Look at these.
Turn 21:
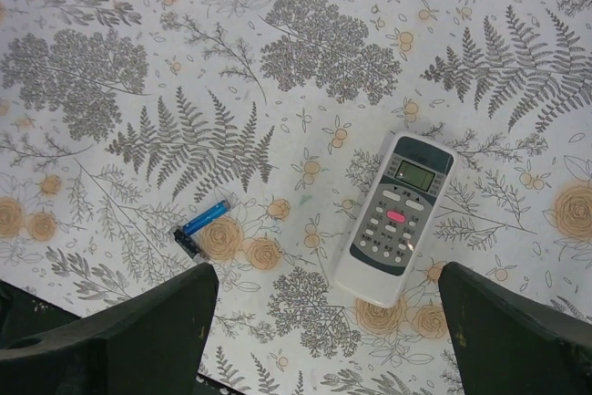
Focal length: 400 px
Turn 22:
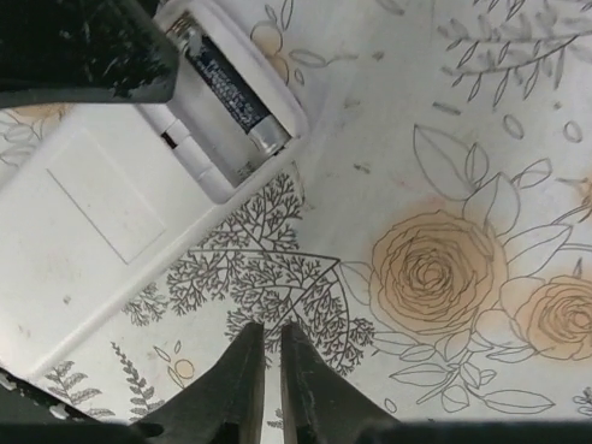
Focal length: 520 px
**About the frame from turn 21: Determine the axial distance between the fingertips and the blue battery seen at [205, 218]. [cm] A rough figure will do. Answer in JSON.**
{"answer_cm": 13}

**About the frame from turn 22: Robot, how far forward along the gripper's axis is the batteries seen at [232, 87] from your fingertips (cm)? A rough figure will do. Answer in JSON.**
{"answer_cm": 5}

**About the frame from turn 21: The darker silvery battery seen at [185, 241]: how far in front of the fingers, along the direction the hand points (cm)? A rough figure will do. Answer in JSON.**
{"answer_cm": 12}

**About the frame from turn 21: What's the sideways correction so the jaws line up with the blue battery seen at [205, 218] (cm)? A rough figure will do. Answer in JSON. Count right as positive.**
{"right_cm": -10}

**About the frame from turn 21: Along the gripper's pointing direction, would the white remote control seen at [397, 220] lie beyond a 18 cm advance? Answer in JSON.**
{"answer": false}

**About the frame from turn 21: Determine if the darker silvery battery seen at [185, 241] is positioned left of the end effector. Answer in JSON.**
{"answer": true}

